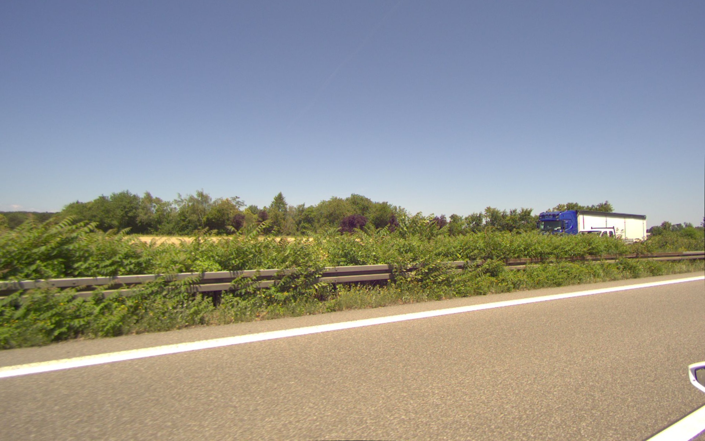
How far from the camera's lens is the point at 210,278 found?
5.89m

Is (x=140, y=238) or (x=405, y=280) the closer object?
(x=140, y=238)

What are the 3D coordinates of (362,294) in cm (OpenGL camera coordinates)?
(13, -129, -686)

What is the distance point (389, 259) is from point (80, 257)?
526 cm

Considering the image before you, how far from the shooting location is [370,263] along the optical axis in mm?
7335

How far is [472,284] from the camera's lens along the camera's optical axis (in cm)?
814

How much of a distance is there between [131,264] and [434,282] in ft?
18.9

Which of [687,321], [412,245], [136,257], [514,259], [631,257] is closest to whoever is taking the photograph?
[136,257]

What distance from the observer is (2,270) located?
4.74 metres

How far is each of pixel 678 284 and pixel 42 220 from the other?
1398 centimetres

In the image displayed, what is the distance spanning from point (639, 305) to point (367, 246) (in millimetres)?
5418

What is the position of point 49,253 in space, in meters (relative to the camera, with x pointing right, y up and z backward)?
(-4.35, -0.41, -5.15)

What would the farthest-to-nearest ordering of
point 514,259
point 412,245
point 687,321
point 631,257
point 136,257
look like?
1. point 631,257
2. point 514,259
3. point 412,245
4. point 687,321
5. point 136,257

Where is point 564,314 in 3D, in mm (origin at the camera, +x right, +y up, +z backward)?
(3585, -1495, -6205)

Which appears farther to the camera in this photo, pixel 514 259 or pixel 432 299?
pixel 514 259

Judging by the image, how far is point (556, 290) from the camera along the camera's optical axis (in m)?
8.41

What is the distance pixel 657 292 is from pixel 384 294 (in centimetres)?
669

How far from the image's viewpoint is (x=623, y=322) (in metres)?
5.67

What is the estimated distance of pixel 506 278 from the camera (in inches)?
342

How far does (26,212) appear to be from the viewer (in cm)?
516

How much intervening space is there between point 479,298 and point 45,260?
7.17 m

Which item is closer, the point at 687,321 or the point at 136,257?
the point at 136,257

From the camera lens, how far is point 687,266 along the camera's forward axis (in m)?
14.4
